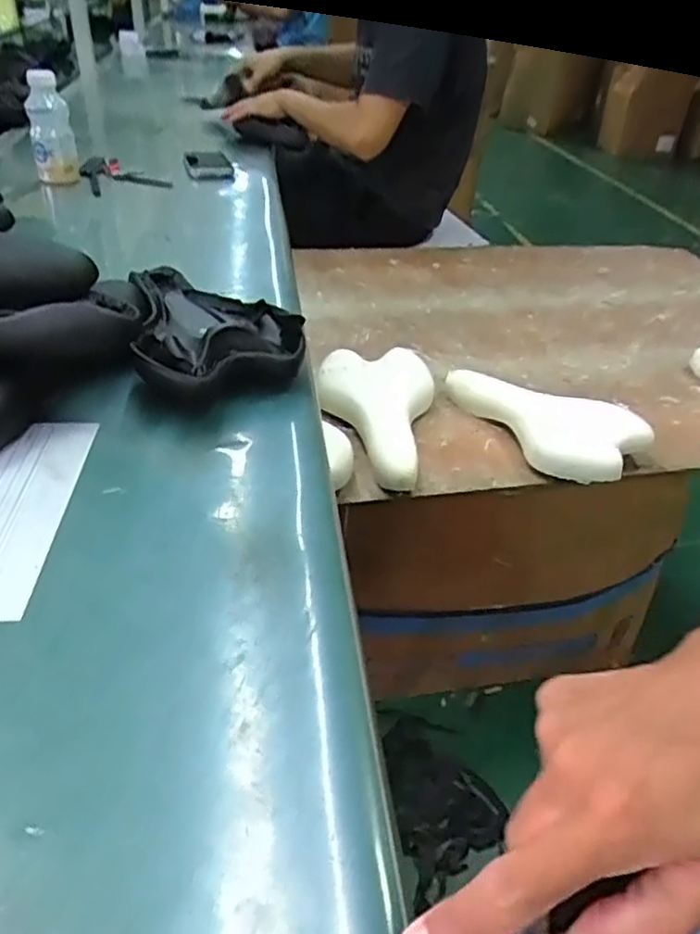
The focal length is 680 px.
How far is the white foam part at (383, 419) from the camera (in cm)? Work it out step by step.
Edges: (397, 347), (397, 492)
Actual span ≈ 18.4 cm
Span in pixels = 492 − 347 = 145 px
Distance from the camera = focal length × actual span / span in pixels = 680 × 18.4 / 145 = 86.3 cm
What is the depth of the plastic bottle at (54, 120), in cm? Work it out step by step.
Edges: (38, 69), (61, 185)
Actual span ≈ 19.3 cm
Span in pixels = √((61 − 38)² + (185 − 69)²) = 118 px
Distance from the camera = focal length × actual span / span in pixels = 680 × 19.3 / 118 = 111.2 cm
